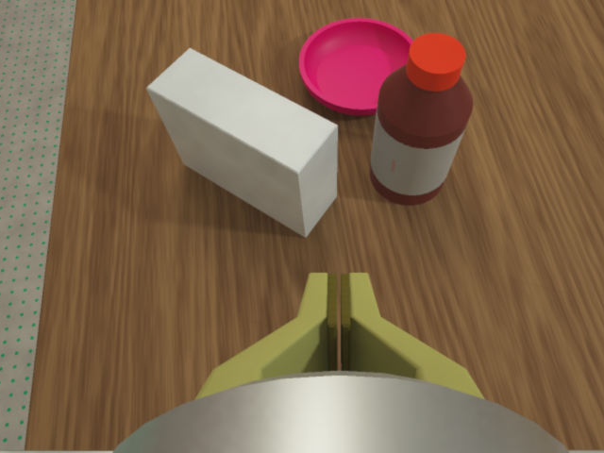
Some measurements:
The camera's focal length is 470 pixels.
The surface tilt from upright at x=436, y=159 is 0°.
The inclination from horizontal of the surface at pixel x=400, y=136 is 90°.
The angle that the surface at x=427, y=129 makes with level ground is 56°.
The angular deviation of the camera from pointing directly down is 27°.
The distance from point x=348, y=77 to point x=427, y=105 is 150 millimeters.
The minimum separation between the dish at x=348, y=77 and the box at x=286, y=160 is 58 millimeters.
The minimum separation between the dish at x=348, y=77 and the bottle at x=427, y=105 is 22 millimeters.
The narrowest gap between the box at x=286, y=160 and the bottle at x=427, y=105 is 29 millimeters.
